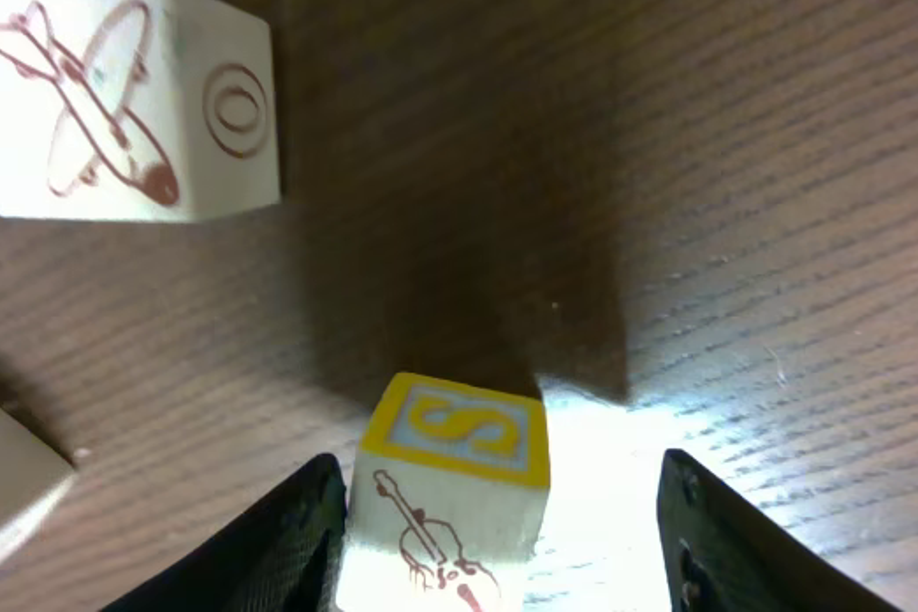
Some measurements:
> To have a horizontal scan of the image reach the violin drawing at pixel (451, 575) only after the pale block at pixel (0, 473), should it begin at the right or left edge?
Left.
> Would it be a mistake to describe the pale block at pixel (0, 473) as being to the right of the violin drawing at pixel (451, 575) in this photo?
Yes.
